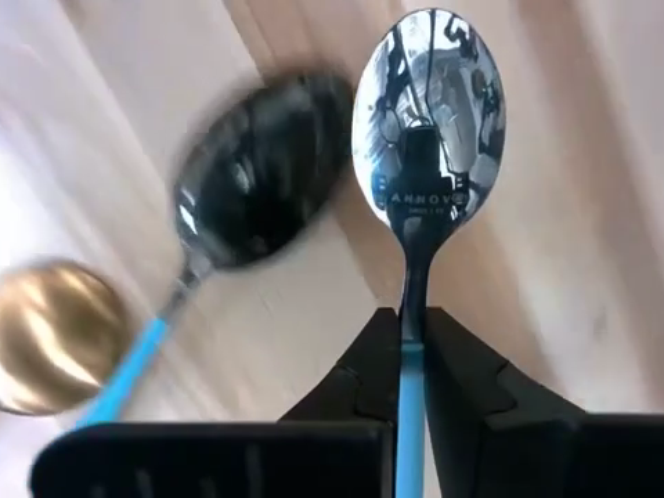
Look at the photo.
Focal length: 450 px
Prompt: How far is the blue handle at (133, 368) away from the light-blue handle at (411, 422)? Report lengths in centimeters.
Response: 11.8 cm

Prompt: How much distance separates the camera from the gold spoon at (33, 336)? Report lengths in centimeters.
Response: 17.1 cm

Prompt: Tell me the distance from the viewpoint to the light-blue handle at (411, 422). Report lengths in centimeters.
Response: 9.3 cm

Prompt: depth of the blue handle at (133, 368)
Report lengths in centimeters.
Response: 17.0 cm

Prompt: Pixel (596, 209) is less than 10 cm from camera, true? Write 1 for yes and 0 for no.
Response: 0

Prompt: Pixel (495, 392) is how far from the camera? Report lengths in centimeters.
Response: 6.3 cm

